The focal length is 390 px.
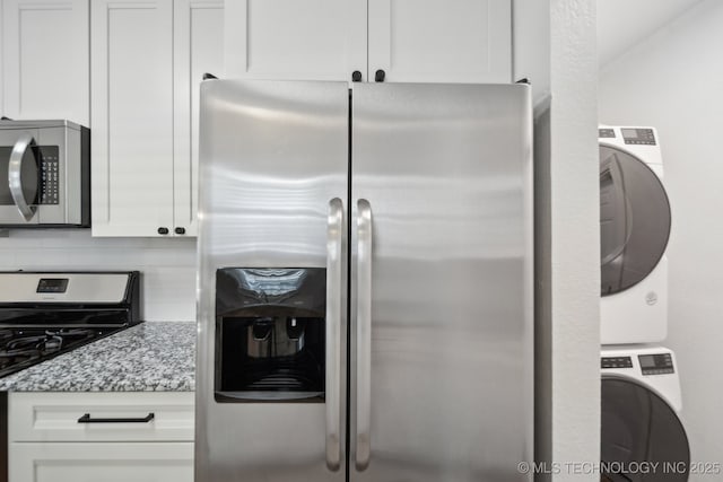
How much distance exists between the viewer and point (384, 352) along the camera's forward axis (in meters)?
1.06

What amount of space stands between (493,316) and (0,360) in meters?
1.63

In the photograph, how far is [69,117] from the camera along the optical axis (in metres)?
1.71

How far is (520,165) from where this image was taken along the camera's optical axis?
3.51ft

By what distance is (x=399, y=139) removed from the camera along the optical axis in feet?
3.54

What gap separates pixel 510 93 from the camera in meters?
1.07

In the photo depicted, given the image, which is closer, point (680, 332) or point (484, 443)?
point (484, 443)

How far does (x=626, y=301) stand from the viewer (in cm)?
178

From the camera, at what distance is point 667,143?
7.01ft

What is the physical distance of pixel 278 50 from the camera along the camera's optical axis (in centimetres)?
127

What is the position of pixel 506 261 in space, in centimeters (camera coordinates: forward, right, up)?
(106, 39, -6)

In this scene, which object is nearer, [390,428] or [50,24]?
[390,428]

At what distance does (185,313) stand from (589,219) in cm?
181

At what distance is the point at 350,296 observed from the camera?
1070mm

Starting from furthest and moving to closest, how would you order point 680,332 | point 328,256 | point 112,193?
point 680,332
point 112,193
point 328,256

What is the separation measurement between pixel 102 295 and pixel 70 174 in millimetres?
584

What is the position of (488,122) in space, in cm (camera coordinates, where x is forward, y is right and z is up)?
(107, 35, 32)

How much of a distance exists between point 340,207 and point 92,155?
1328mm

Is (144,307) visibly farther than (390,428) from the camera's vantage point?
Yes

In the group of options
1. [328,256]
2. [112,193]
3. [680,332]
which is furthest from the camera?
[680,332]

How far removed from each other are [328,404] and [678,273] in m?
2.08

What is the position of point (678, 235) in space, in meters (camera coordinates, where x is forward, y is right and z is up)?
(2.11, 1.70, 0.03)

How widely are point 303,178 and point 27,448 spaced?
1.18 metres
